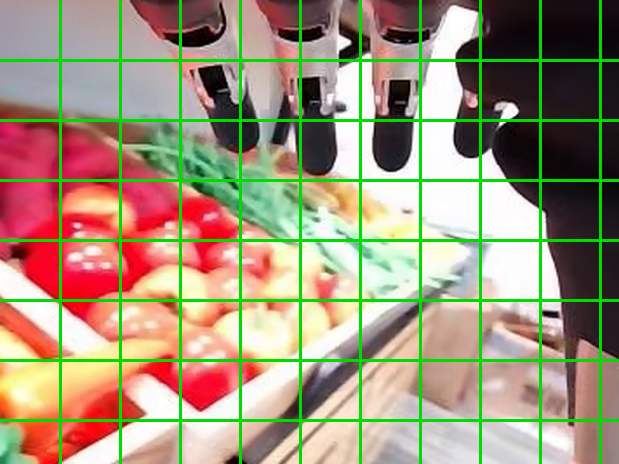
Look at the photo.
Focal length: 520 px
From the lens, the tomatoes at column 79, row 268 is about 0.465 metres away.
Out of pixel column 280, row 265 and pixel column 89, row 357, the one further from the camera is pixel column 280, row 265.
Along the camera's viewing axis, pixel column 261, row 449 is 0.473 metres out.
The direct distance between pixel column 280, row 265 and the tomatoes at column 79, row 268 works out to 0.230 metres.
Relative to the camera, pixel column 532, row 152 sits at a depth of 0.070 metres.
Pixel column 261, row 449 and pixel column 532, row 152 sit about 0.461 metres from each other.
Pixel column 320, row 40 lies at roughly 0.155 metres from the camera.
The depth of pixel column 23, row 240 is 0.491 metres.
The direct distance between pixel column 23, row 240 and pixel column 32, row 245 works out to 0.012 metres.
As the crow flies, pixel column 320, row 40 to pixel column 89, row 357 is 0.232 metres.
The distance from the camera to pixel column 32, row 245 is 0.484 metres.
